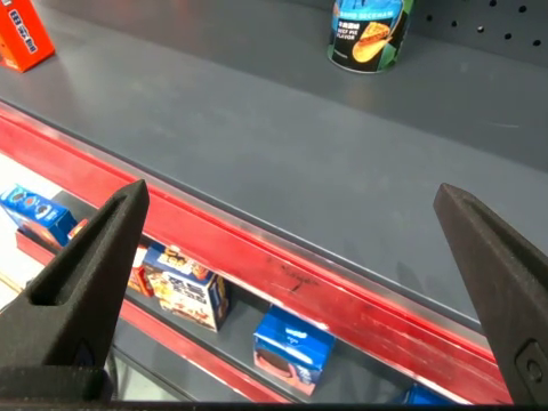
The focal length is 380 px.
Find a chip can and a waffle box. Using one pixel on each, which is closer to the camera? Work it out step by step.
Chip can: pixel (369, 21), depth ≈ 32.5 cm
Waffle box: pixel (190, 287), depth ≈ 50.8 cm
Compare the depths: 32.5 < 50.8
Answer: chip can
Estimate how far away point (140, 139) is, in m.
0.298
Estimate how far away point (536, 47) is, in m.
0.371
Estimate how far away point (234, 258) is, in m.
0.282
